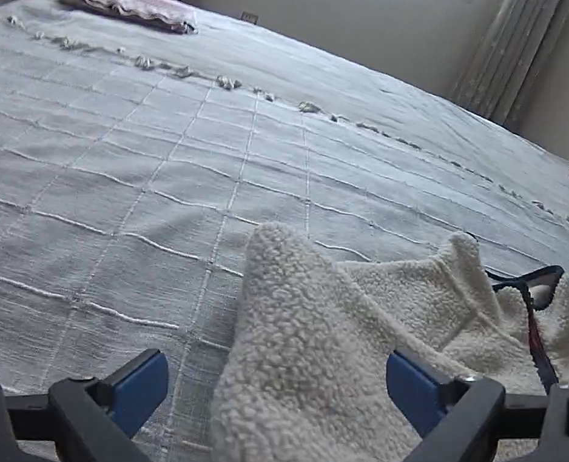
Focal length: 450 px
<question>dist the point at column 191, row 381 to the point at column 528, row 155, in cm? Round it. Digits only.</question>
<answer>129</answer>
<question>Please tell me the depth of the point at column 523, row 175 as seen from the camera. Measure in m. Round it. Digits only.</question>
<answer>0.96</answer>
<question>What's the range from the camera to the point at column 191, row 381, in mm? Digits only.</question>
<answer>231</answer>
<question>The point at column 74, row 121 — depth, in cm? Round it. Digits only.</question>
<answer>42</answer>
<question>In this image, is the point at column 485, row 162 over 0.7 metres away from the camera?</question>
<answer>yes</answer>
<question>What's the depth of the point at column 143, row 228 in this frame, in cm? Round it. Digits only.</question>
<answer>32</answer>
